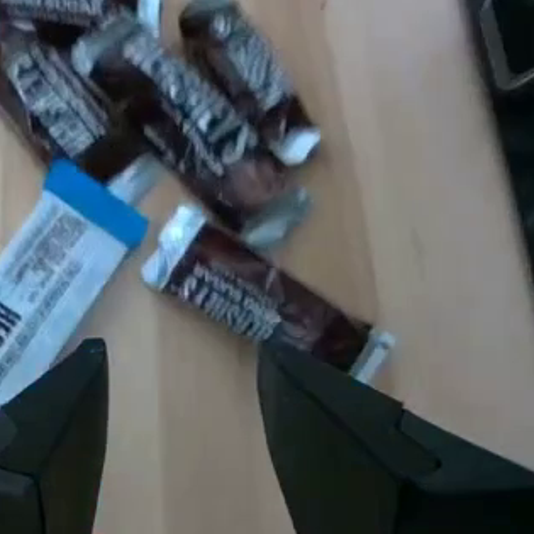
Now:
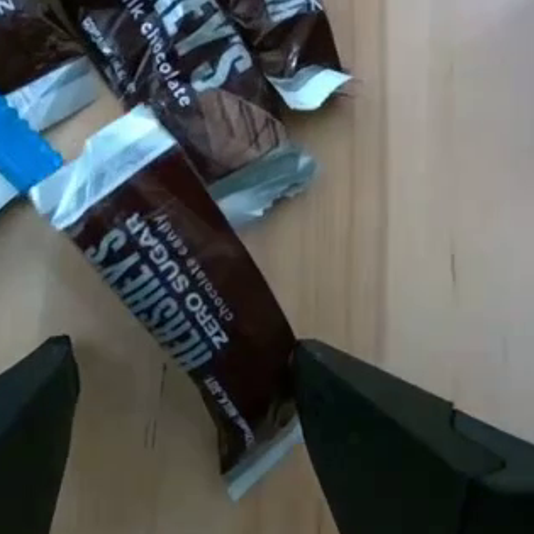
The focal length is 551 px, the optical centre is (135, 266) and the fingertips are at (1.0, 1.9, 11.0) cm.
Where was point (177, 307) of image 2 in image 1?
[240, 309]
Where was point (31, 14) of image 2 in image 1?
[114, 134]
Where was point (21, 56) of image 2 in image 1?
[111, 160]
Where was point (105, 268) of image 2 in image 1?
[191, 299]
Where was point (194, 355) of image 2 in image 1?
[260, 327]
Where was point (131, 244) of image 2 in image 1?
[201, 283]
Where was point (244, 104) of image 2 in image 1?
[258, 166]
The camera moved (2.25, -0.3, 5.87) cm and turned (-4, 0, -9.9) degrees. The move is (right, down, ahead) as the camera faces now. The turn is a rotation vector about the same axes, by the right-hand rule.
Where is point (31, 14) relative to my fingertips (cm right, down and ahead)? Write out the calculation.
Same point in image 1: (114, 134)
Lens distortion: small
Corrected for the turn = (114, 134) rotated by (4, 0, 9.9) degrees = (140, 91)
Disparity in x = 140 - 31 = 109 px
Pixels from centre = 140 - 135 = 5 px
Depth = (focal length × move right - pixels from centre × move ahead) / disparity = (551 × 2.25 - 5 × 5.87) / 109 = (1239.75 - 29.35) / 109 = 1210.4 / 109 = 11.1 cm
Right of the camera = (x - centre x) × depth / focal length = (31 - 135) × 11.1 / 551 = -2.1 cm
Down from the camera = (y - centre y) × depth / focal length = (14 - 266) × 11.1 / 551 = -5.1 cm
Offset = (right, down, depth) - fingertips = (-2.1, -5.1, 11.1) - (1.0, 1.9, 11.0) = (-3.1, -7.0, 0.1) cm
Would closing now pinch that exact spot? no
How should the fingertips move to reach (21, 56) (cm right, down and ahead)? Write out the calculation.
Same point in image 1: (111, 160)
Lens distortion: small
Corrected for the turn = (111, 160) rotated by (4, 0, 9.9) degrees = (133, 117)
Disparity in x = 133 - 21 = 112 px
Pixels from centre = 133 - 135 = -2 px
Depth = (focal length × move right - pixels from centre × move ahead) / disparity = (551 × 2.25 - (-2) × 5.87) / 112 = (1239.75 - (-11.74)) / 112 = 1251.49 / 112 = 11.2 cm
Right of the camera = (x - centre x) × depth / focal length = (21 - 135) × 11.2 / 551 = -2.3 cm
Down from the camera = (y - centre y) × depth / focal length = (56 - 266) × 11.2 / 551 = -4.3 cm
Offset = (right, down, depth) - fingertips = (-2.3, -4.3, 11.2) - (1.0, 1.9, 11.0) = (-3.3, -6.2, 0.2) cm
Would closing now pinch that exact spot? no
